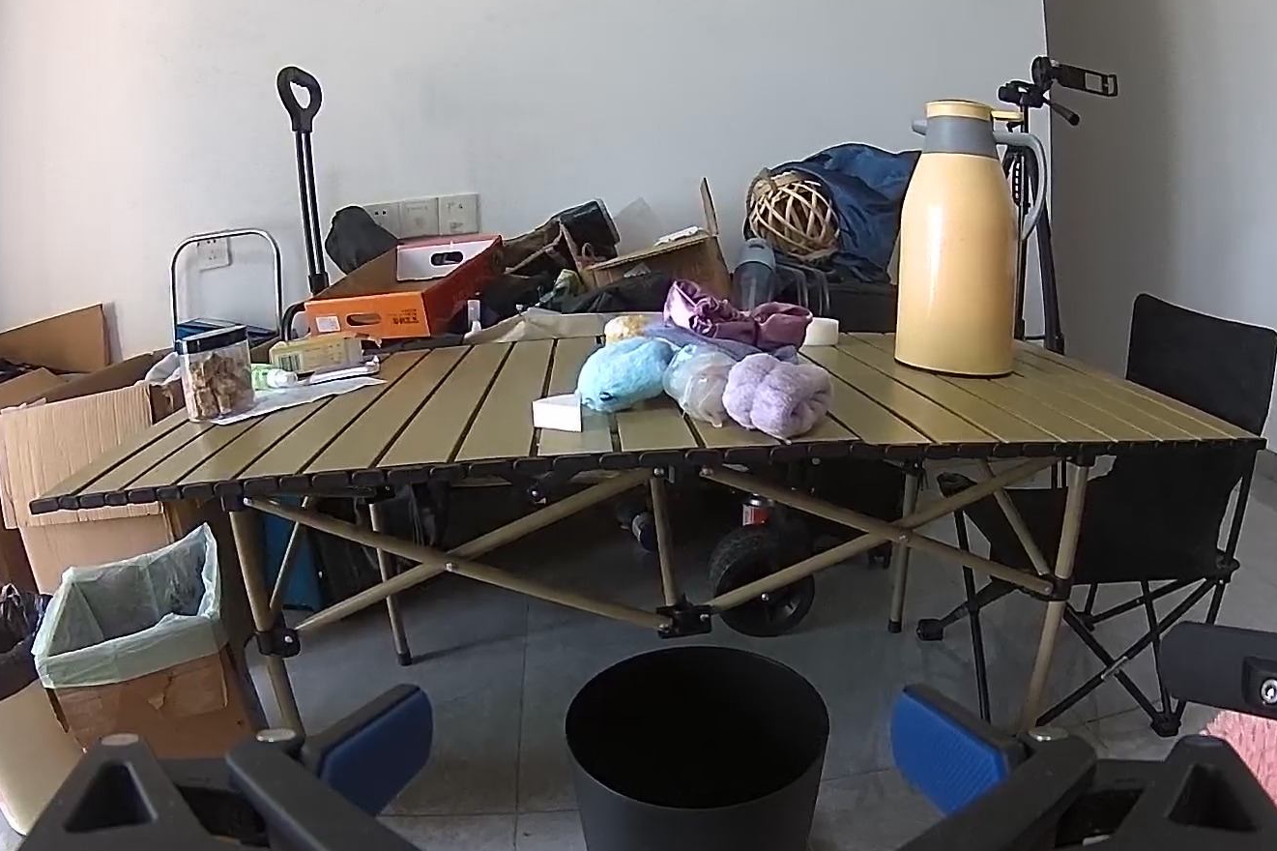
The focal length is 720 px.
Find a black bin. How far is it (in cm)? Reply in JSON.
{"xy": [697, 751], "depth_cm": 71.5}
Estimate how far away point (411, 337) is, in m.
1.044
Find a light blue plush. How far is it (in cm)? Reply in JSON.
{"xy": [622, 375], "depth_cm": 60.4}
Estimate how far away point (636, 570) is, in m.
1.443
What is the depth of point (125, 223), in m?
1.293
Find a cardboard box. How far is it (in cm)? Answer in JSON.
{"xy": [692, 257], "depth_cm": 115.8}
